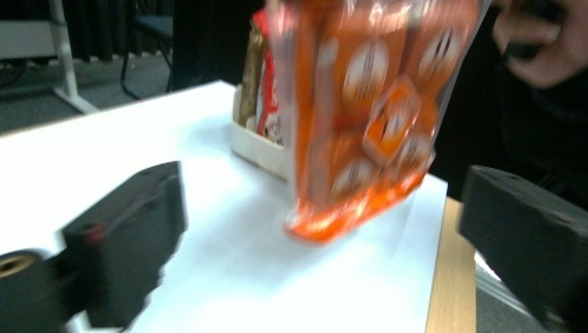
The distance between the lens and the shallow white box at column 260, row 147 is 40.3 centimeters.
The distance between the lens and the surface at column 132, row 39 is 222.8 centimeters.
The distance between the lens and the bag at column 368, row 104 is 20.5 centimeters.
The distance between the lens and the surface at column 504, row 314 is 111.6 centimeters.
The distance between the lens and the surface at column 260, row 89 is 38.8 centimeters.
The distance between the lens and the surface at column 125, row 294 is 6.3 centimeters.
